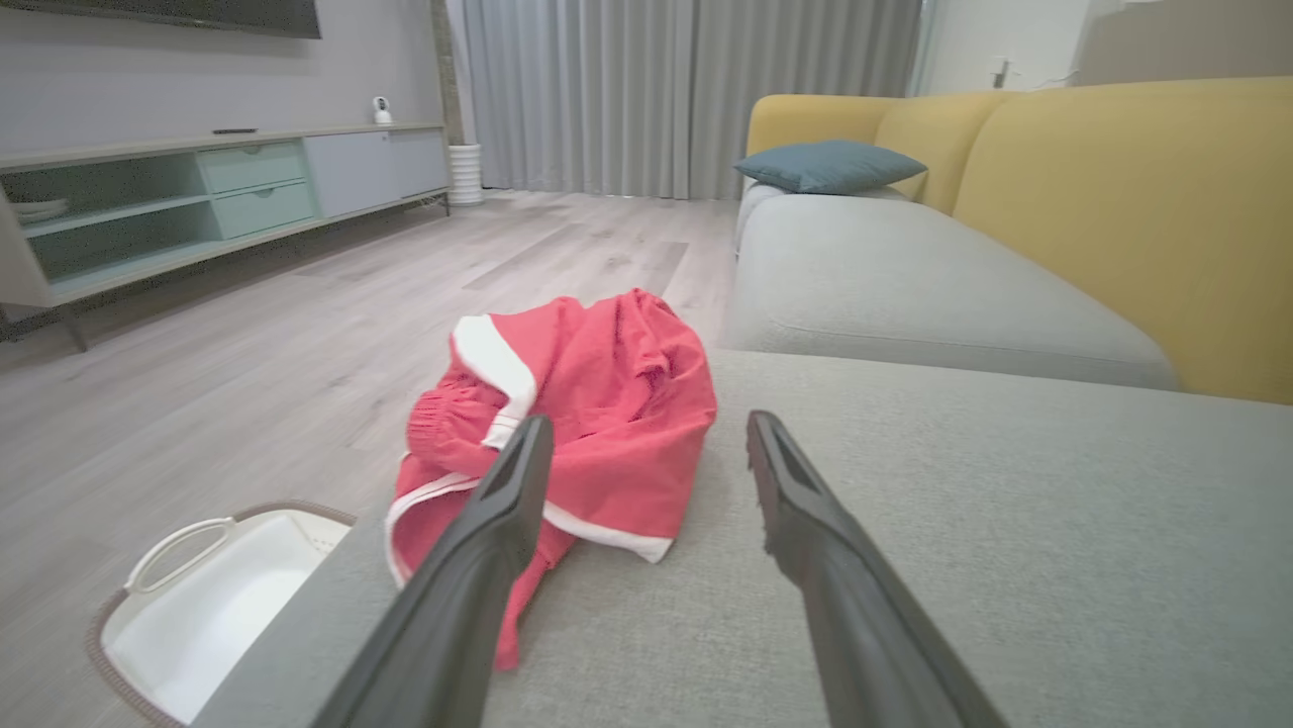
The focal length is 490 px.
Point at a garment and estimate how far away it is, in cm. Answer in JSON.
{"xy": [596, 425], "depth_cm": 28.5}
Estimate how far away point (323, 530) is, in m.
0.592
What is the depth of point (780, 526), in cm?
8.1
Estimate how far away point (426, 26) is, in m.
2.936
